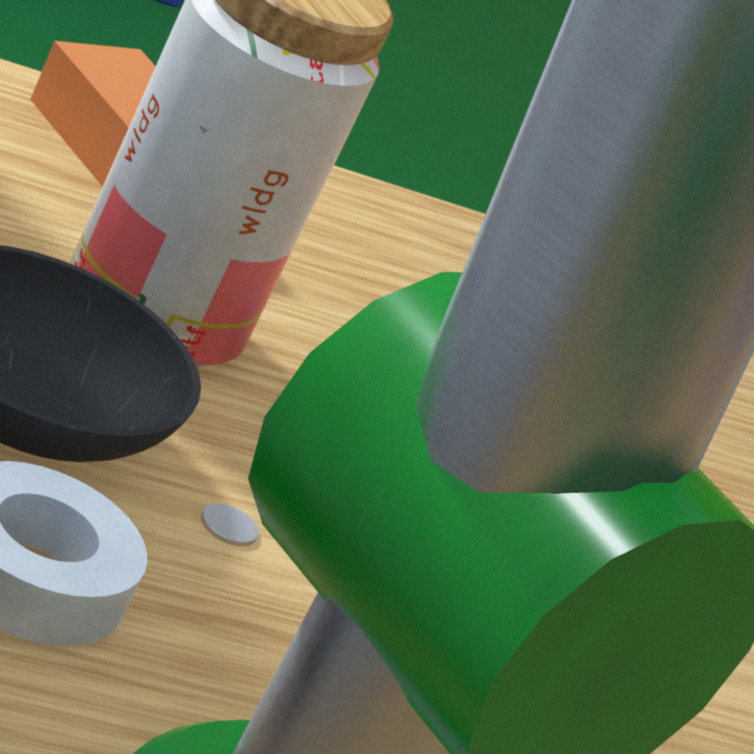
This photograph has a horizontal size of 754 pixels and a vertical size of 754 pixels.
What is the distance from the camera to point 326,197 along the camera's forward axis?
1168 mm

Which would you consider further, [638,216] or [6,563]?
[6,563]

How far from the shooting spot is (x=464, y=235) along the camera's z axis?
3.917 feet

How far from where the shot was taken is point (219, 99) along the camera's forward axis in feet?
3.091

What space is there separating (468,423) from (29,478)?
249 mm

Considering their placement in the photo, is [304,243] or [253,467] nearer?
[253,467]

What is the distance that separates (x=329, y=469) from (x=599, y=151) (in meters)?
0.116

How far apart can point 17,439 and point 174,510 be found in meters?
0.066

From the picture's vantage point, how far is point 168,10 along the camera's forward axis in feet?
9.995

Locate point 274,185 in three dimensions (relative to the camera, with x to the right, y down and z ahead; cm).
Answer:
(-3.5, -6.5, 95.8)

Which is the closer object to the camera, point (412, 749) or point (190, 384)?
point (412, 749)

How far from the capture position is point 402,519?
65.8cm

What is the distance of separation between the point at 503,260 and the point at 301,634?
5.07 inches

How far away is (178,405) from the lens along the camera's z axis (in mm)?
928

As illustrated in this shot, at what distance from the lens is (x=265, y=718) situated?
71.4 cm

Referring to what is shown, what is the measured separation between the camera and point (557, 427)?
24.99 inches

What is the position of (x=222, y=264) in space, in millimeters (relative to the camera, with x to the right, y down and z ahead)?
(-53, -39, 971)
